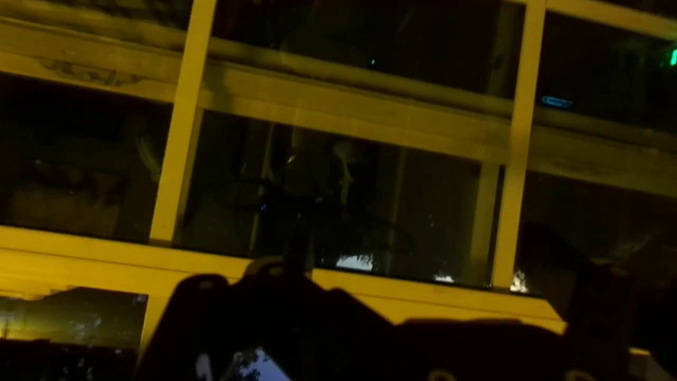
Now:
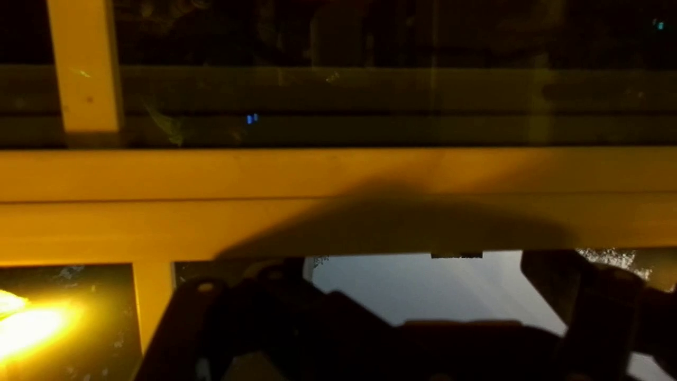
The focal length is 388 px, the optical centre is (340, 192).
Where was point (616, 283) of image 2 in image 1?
on the gripper
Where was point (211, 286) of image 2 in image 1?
on the gripper
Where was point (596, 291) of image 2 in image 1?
on the gripper
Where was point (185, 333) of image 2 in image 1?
on the gripper
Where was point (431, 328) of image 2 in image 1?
on the gripper
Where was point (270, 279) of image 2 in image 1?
on the gripper
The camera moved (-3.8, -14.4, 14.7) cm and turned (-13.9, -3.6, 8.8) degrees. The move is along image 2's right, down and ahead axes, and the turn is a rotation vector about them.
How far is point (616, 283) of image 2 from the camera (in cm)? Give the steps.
Match in image 1: it moves with the camera, so can't triangulate
Depth by eye ~ 11.0 cm
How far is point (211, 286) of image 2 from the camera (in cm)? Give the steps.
Match in image 1: it moves with the camera, so can't triangulate
Depth by eye ~ 10.7 cm
